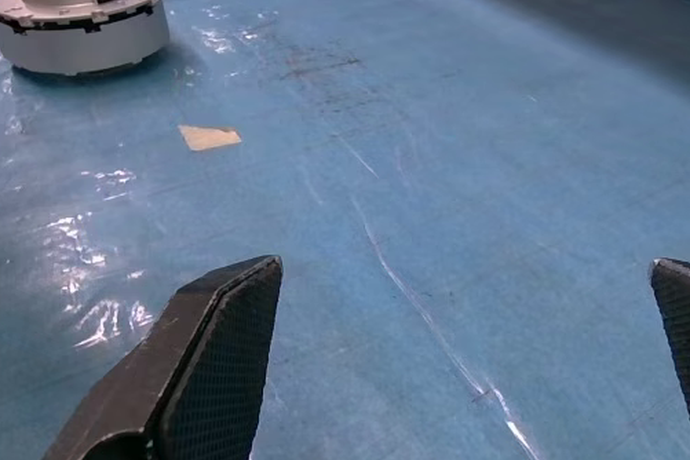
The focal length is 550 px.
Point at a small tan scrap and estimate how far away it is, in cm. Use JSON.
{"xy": [208, 137], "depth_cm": 29.7}
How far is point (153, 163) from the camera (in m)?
0.28
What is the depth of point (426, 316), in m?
0.20
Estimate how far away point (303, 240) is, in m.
0.24
